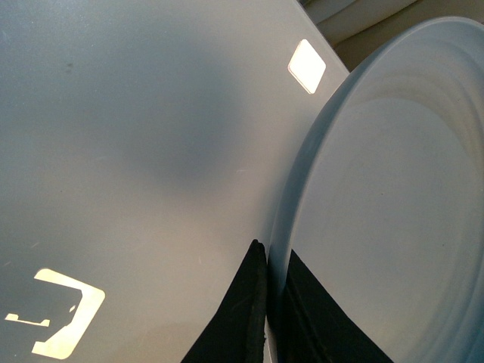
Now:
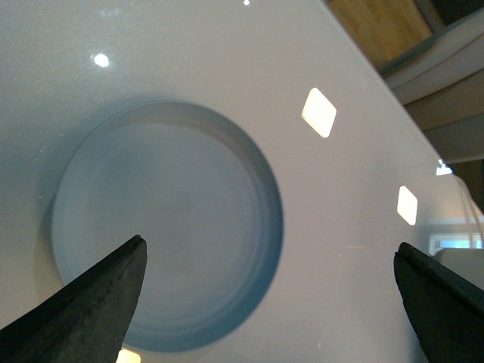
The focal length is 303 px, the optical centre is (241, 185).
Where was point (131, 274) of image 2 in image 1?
on the gripper
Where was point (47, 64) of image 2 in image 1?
out of view
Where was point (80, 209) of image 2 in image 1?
out of view
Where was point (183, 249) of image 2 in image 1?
out of view
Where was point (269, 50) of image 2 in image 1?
out of view
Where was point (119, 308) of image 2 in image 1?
on the gripper
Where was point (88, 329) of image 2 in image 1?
on the gripper
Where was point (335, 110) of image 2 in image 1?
out of view
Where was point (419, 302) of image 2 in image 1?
on the gripper
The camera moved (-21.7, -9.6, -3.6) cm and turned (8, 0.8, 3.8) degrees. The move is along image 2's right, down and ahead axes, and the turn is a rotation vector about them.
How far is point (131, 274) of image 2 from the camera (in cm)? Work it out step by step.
Same point in image 1: it moves with the camera, so can't triangulate
Depth by eye: about 8.6 cm
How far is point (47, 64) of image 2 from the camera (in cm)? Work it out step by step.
Same point in image 1: out of view, so can't triangulate
Depth by eye: about 23.3 cm
